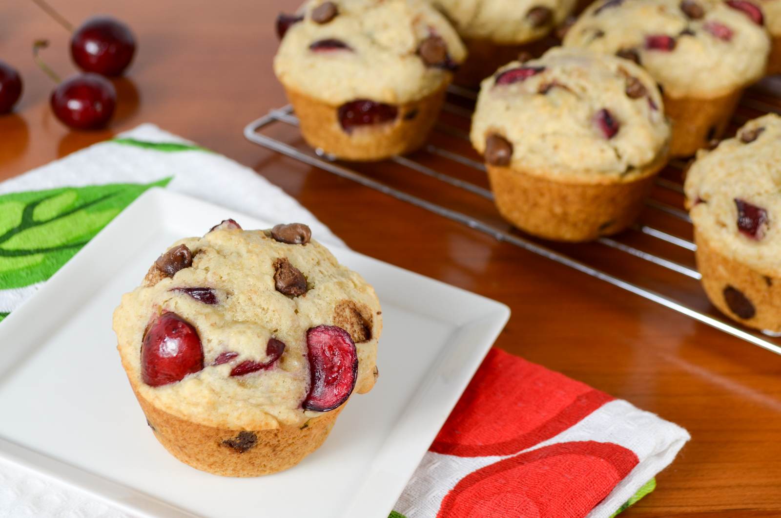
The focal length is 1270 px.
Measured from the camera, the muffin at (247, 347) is 32.0 centimetres away.
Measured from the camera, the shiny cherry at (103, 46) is 54.1 centimetres away.
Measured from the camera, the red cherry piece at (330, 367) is 32.5 centimetres away.
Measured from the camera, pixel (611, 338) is 41.5 centimetres away.
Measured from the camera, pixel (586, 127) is 42.4 centimetres away.
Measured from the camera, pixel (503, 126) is 43.3 centimetres away.
